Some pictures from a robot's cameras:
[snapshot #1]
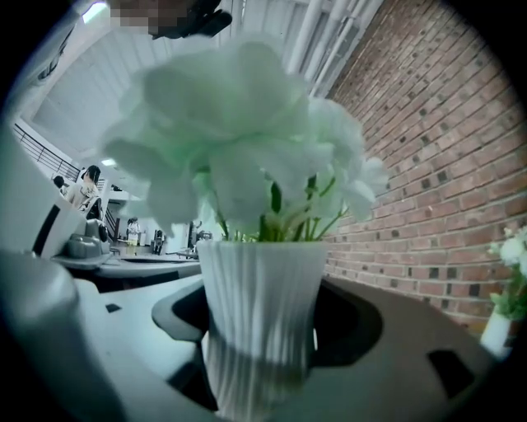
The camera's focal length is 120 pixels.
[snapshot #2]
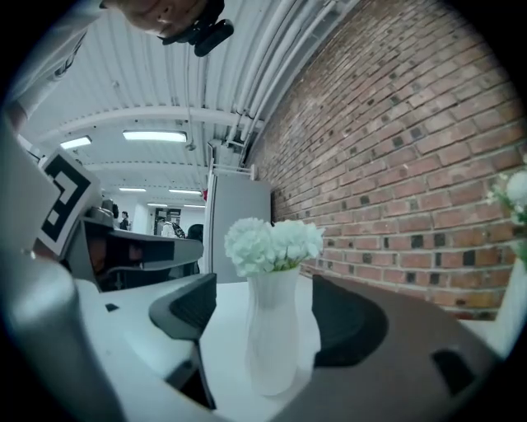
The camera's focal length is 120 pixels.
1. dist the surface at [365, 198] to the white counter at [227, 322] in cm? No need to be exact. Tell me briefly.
About 66 centimetres.
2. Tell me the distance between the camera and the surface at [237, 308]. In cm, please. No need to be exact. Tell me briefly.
About 37 centimetres.
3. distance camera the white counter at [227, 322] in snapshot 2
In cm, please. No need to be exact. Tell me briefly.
Roughly 29 centimetres from the viewpoint.
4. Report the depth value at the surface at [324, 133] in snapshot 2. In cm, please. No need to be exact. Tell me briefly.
63 centimetres, roughly.
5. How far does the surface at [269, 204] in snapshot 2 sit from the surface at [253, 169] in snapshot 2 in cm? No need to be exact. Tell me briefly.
Approximately 86 centimetres.
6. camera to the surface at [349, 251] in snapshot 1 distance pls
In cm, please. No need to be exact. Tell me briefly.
Roughly 70 centimetres from the viewpoint.
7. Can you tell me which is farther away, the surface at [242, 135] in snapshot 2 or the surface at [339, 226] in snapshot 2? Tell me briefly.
Looks like the surface at [242, 135] in snapshot 2.
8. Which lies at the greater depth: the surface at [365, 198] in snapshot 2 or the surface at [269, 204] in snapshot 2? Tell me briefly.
Probably the surface at [269, 204] in snapshot 2.
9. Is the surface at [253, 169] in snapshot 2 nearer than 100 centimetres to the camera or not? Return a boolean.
false
